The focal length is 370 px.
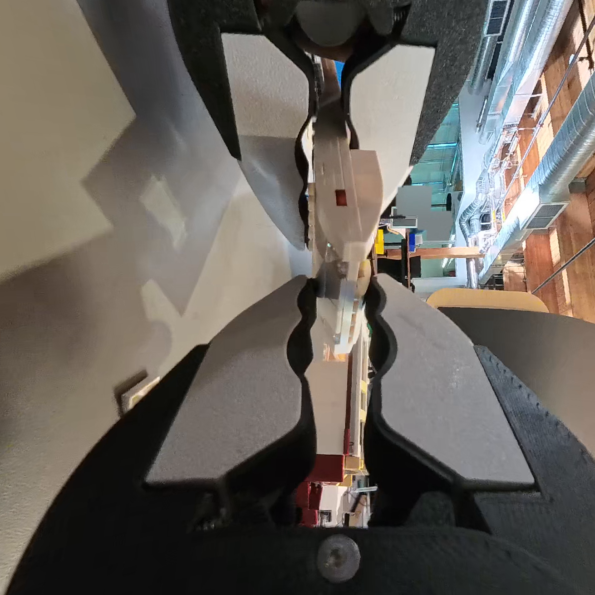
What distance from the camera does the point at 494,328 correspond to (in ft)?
1.955

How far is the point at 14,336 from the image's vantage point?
0.101 meters

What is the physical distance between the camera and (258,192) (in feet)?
0.511

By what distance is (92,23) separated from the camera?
0.419ft

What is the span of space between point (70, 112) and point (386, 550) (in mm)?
138

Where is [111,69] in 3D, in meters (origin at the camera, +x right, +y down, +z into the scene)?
(-0.061, -0.077, 0.135)

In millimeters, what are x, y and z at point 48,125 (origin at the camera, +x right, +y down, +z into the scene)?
(-67, -47, 112)

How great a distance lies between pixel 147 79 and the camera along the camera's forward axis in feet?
0.502

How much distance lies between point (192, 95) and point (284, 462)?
6.88 inches

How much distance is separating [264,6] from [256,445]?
128mm

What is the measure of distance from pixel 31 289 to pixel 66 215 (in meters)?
0.024

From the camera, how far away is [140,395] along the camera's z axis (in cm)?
13.9

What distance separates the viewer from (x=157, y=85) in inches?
6.23

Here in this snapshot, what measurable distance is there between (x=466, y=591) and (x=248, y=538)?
3.0 cm

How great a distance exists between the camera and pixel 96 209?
0.417 feet

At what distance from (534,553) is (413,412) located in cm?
3.0

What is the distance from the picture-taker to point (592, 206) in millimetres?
4171

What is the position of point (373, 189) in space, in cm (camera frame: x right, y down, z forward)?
(2.6, -3.5, 11.8)
